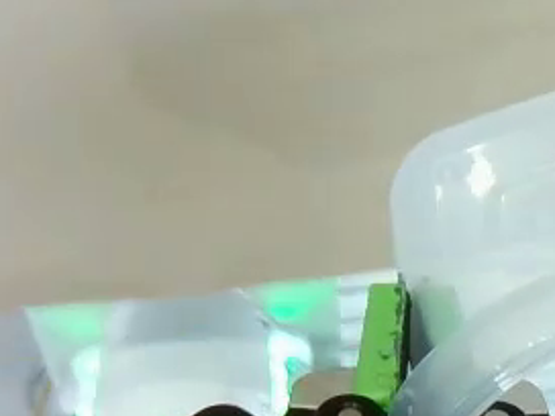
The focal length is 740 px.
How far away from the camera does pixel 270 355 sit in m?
0.534

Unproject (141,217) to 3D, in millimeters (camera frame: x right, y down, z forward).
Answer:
(-68, 5, 367)

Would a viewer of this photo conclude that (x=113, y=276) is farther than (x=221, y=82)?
Yes

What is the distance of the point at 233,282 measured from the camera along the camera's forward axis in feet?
1.272

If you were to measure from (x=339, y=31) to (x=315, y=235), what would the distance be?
0.106 metres

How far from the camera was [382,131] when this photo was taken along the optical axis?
0.347 metres

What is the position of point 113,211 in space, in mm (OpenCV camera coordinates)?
(-82, 2, 365)

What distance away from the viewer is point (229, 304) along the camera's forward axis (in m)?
0.537

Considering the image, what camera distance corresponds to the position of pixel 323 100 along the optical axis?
339mm

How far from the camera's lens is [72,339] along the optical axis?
1.782 feet

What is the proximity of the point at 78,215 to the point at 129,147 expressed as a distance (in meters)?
0.047

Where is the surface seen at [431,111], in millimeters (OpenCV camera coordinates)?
(72, -46, 342)

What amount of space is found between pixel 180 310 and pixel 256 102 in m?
0.225

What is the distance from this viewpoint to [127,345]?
515 millimetres

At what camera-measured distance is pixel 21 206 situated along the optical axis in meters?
0.362

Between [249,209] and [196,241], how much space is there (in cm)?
3.3

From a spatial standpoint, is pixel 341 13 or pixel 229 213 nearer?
pixel 341 13

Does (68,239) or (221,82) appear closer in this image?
(221,82)

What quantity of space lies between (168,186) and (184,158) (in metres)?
0.018

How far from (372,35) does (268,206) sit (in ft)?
0.325

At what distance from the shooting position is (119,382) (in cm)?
49.3
